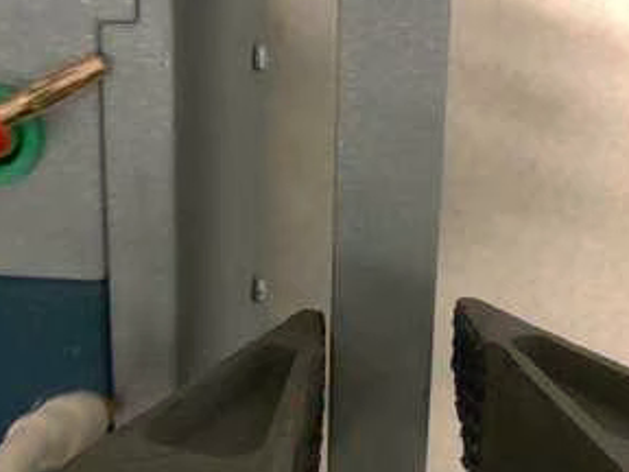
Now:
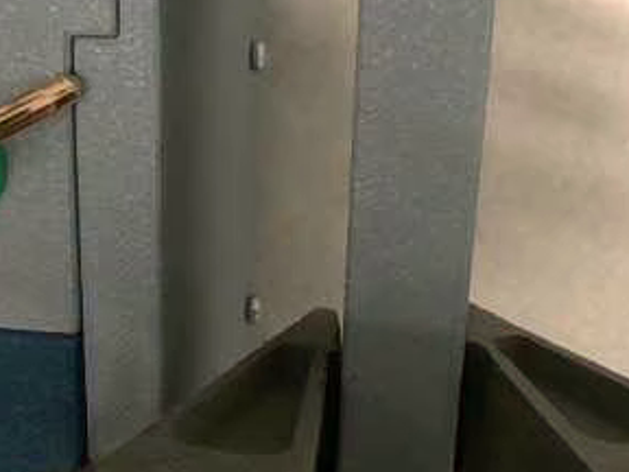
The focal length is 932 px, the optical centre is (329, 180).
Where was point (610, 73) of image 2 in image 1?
[571, 72]
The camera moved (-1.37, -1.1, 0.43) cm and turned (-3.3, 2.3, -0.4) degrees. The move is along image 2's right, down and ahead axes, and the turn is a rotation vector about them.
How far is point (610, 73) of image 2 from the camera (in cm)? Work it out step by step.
In image 1: (571, 72)
Lens distortion: small
Corrected for the turn = (571, 72) rotated by (3.3, -2.3, 0.4) degrees = (534, 20)
Shift in x = 534 - 610 = -76 px
Pixels from centre = 534 - 329 = 205 px
Depth = (focal length * move right - pixels from centre * move ahead) / shift = (932 * (-1.37) - 205 * 0.43) / (-76) = (-1276.84 - 88.15) / (-76) = -1364.99 / (-76) = 18.0 cm
